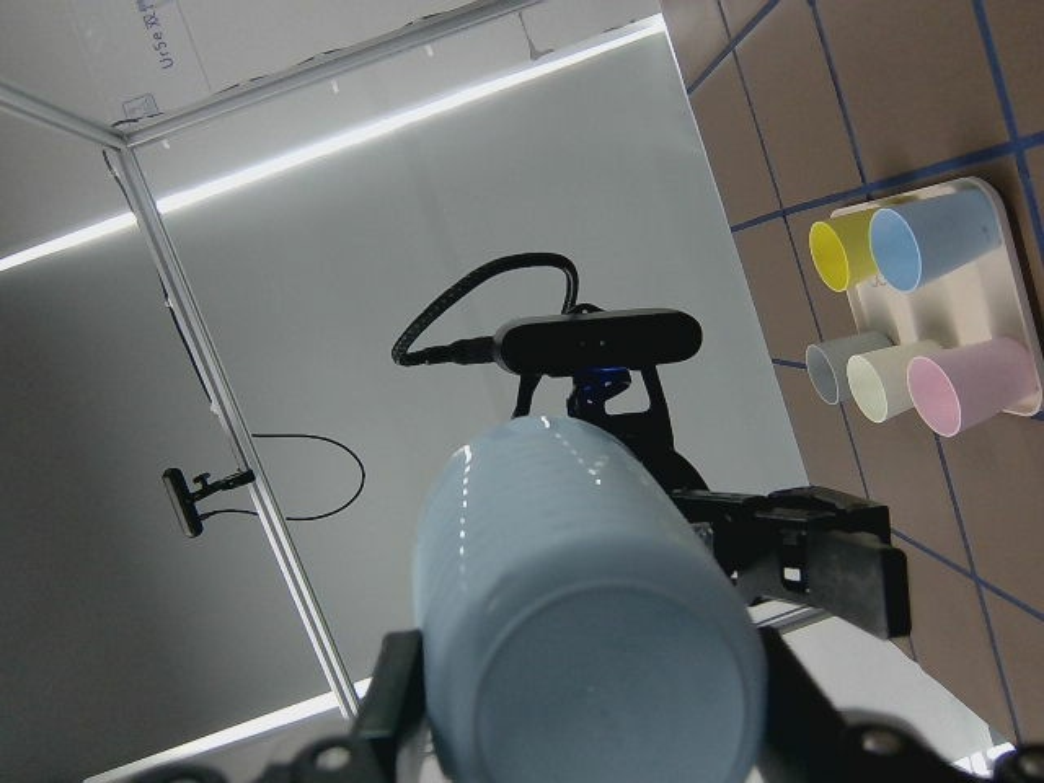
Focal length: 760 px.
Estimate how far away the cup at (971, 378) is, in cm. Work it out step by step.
Real span ~ 6.6 cm
Opposite edges: (964, 346), (982, 420)
Span in the image = sqrt((982 - 964)**2 + (420 - 346)**2) = 76 px
Distance from the camera = focal length * real span / span in the image = 760 * 6.6 / 76 = 66.0 cm
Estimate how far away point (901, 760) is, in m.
0.10
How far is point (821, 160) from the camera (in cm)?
88.8
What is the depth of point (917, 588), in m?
1.04
